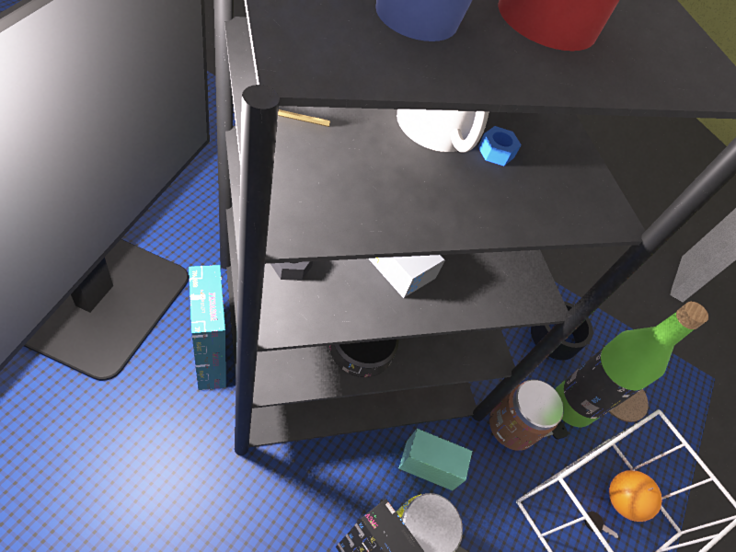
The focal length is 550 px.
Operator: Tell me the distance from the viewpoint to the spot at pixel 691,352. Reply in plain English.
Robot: The spot at pixel 691,352 is at a depth of 210.2 cm.
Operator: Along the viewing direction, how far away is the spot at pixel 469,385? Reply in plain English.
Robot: From where the picture was taken, the spot at pixel 469,385 is about 89.0 cm away.
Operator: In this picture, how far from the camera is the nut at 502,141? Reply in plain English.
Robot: The distance between the camera and the nut at 502,141 comes out to 53.8 cm.
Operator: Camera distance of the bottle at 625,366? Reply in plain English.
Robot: The bottle at 625,366 has a depth from the camera of 74.9 cm.
